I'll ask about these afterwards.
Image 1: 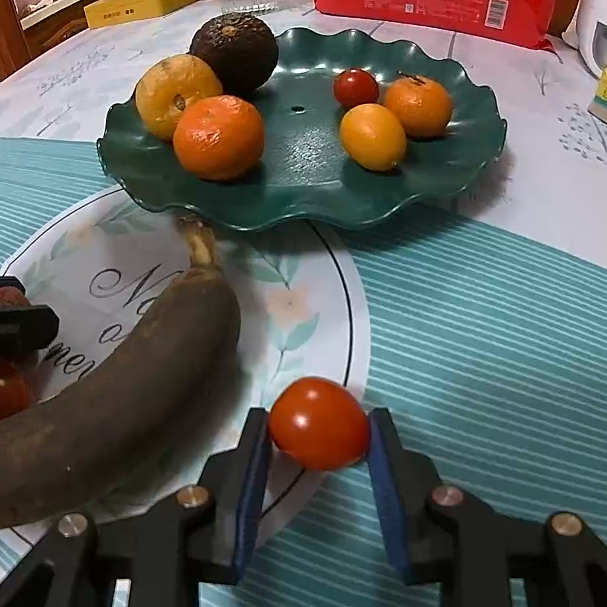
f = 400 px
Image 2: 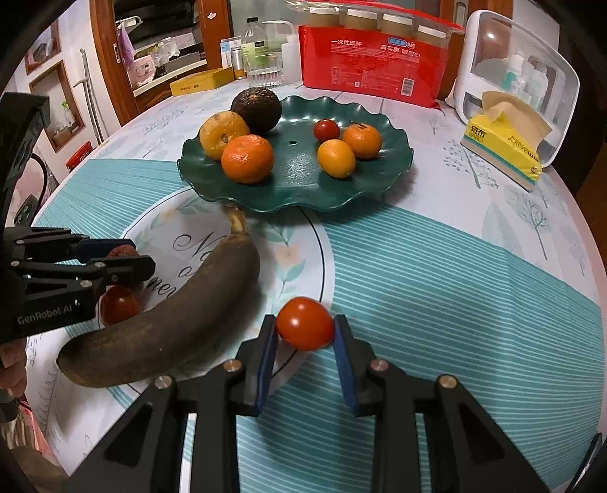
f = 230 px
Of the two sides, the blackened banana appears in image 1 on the left.
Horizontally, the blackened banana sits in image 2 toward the left.
